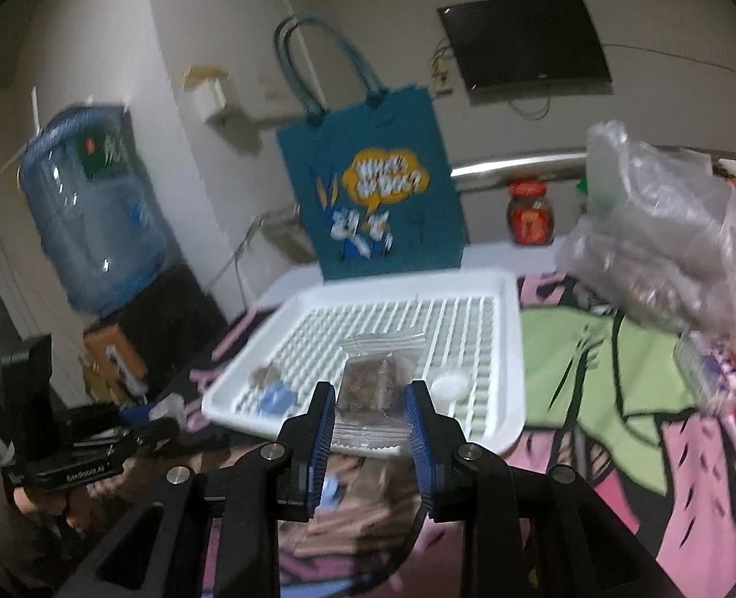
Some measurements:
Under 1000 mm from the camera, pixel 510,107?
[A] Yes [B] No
B
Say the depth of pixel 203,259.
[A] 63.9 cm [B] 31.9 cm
A
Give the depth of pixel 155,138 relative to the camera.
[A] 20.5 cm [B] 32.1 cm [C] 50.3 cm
C
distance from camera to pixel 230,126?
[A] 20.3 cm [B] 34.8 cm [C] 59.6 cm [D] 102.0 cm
C
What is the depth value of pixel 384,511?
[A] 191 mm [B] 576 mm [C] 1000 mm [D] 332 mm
A
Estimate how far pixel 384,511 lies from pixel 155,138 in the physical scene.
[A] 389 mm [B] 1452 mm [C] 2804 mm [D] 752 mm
D
